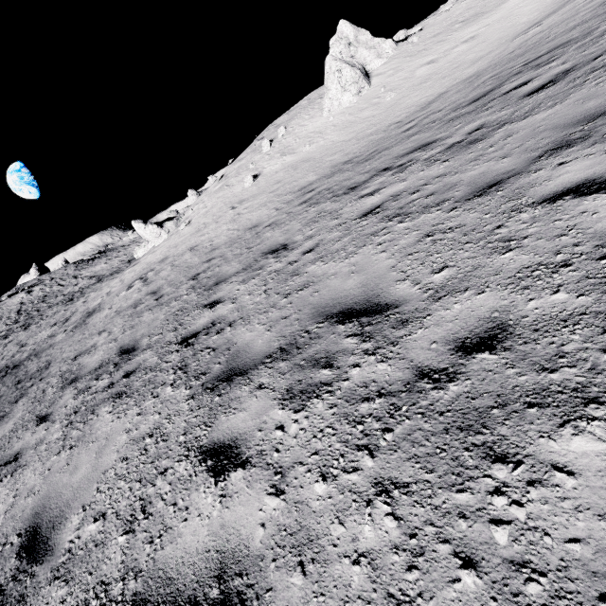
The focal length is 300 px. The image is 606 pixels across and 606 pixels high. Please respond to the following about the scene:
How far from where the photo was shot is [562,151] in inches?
141

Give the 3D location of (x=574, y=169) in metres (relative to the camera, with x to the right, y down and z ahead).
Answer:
(2.82, -1.38, 3.15)

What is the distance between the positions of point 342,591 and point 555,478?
114 centimetres

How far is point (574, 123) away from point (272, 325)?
4.79m

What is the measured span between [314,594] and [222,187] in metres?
20.1

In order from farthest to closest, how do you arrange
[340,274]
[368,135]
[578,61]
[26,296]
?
[26,296], [368,135], [578,61], [340,274]

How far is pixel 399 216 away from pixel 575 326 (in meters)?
3.30

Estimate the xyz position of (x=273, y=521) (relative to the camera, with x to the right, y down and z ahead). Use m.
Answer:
(-0.19, 1.41, 1.96)

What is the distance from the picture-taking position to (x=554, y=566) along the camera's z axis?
119 cm

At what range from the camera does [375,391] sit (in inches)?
92.7

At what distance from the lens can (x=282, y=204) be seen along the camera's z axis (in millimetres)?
11062

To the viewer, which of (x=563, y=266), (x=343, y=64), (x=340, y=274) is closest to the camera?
(x=563, y=266)

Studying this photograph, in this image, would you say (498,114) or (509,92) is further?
(509,92)

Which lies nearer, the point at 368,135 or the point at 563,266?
the point at 563,266

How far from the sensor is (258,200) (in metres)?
13.1

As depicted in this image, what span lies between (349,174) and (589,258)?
768 cm

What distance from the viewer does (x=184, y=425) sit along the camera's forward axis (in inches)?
133

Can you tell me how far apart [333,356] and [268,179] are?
1407cm

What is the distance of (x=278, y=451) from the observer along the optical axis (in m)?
2.39

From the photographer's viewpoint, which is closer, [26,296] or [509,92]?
[509,92]

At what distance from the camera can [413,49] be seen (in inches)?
640

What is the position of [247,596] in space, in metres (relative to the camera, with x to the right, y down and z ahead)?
(-0.31, 1.64, 1.70)

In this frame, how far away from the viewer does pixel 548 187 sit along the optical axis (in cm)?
317
